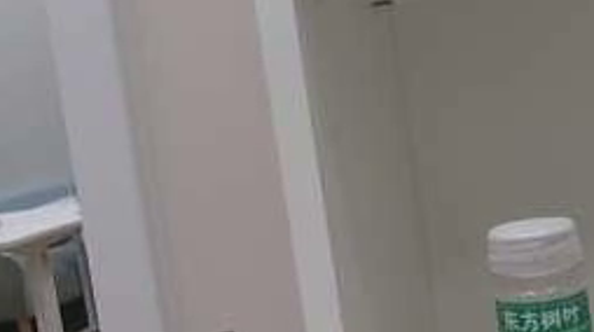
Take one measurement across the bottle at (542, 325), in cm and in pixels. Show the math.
True span ≈ 3.9 cm
Edge pixels: (499, 331), (590, 320)
Span in pixels = √((590 − 499)² + (331 − 320)²) = 92 px
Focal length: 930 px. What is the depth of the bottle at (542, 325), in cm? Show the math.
Depth = focal length × true span ÷ span in pixels = 930 × 3.9 ÷ 92 = 39.4 cm
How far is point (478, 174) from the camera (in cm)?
65.1
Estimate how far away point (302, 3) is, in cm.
43.2
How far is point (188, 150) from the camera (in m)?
0.692
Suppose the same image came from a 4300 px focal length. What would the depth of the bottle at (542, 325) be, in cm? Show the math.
Depth = focal length × true span ÷ span in pixels = 4300 × 3.9 ÷ 92 = 182.3 cm
